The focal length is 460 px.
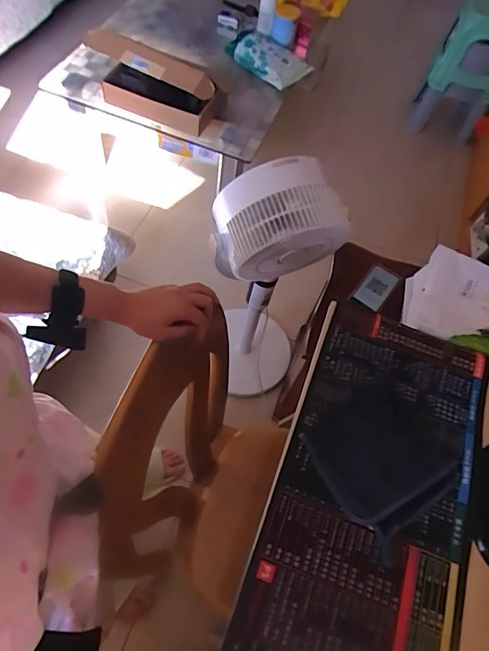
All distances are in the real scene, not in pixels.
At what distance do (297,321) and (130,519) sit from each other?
1.000 meters

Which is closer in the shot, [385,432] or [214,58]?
[385,432]

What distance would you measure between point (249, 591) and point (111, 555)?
0.192 m

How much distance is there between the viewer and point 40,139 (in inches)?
69.21

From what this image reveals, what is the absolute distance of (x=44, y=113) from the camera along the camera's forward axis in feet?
5.546

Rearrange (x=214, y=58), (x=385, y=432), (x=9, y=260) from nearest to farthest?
(x=9, y=260), (x=385, y=432), (x=214, y=58)

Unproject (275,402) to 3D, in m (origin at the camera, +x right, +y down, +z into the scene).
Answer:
(0.097, 0.240, 1.420)

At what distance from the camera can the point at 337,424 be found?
735 mm

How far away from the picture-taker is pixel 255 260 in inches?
36.99

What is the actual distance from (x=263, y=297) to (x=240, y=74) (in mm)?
865

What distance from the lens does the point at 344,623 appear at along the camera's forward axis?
23.80 inches

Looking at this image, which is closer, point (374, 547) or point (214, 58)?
point (374, 547)

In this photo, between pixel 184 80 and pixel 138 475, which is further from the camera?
pixel 184 80

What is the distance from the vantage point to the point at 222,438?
3.441 feet

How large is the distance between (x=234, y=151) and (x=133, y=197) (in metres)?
0.582

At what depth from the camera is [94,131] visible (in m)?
1.684

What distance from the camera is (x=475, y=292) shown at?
923 millimetres

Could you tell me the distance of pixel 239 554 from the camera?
88.6 centimetres

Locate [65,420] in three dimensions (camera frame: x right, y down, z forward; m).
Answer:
(-0.198, 0.105, 0.505)

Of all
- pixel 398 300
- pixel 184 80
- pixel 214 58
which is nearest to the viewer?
pixel 398 300

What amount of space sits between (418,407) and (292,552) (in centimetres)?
31.4

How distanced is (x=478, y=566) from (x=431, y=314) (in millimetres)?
422

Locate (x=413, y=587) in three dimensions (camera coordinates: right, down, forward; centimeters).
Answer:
(23.4, 36.3, 63.0)
